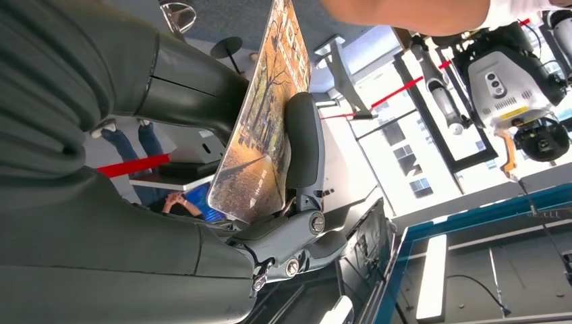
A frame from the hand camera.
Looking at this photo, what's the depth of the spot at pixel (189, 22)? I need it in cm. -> 185.1 centimeters
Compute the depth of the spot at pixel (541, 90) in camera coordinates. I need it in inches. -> 52.4 inches
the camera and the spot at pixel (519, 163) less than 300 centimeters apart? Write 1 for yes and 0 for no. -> 1
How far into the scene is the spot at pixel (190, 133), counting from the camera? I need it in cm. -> 110.0 centimeters
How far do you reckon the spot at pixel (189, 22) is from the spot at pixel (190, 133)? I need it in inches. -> 44.3 inches
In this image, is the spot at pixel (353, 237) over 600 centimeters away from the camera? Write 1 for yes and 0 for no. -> 0
